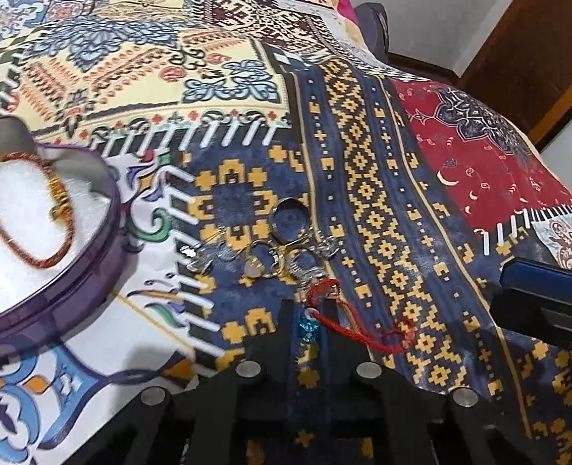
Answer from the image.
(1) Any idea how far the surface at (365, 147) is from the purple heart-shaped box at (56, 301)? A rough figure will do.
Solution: around 17 centimeters
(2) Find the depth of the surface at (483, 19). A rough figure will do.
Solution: around 136 centimeters
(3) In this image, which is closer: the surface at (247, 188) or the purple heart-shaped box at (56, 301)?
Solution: the purple heart-shaped box at (56, 301)
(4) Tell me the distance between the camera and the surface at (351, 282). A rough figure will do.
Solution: around 14 centimeters
